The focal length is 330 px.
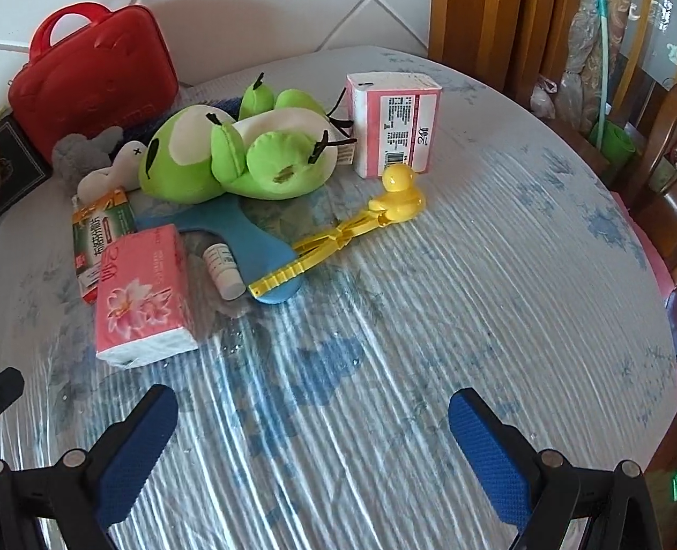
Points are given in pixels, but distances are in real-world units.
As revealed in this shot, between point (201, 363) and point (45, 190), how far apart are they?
542 mm

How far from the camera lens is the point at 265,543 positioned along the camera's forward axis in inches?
7.22

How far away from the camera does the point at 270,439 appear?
0.755 feet

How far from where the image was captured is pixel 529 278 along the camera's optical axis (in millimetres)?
301

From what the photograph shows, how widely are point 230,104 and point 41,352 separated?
0.433m

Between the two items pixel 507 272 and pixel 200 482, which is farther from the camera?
pixel 507 272

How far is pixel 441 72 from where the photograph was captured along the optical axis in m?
0.560

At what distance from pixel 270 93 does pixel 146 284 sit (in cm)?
24.4

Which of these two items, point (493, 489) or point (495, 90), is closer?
point (493, 489)

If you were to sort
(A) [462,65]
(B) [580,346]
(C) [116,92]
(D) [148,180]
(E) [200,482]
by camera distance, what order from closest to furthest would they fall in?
(E) [200,482]
(B) [580,346]
(D) [148,180]
(C) [116,92]
(A) [462,65]

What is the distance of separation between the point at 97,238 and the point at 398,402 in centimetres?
36.3

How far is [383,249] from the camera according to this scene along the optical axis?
0.323 m

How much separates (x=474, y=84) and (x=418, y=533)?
2.297ft

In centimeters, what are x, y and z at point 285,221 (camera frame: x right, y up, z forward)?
(-5.6, 5.8, 34.6)

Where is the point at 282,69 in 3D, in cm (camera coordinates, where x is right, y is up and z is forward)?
(-10.5, 42.3, 57.5)

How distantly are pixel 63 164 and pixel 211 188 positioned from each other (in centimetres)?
30.4

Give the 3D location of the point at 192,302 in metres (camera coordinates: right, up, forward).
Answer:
(-0.140, -0.026, 0.295)

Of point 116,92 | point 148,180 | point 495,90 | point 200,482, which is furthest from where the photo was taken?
point 495,90

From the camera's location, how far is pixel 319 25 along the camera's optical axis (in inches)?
23.43

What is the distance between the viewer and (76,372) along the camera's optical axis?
255 millimetres

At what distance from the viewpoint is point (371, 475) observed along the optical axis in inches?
8.44

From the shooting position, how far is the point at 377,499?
204mm

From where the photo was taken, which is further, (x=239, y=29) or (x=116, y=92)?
(x=239, y=29)
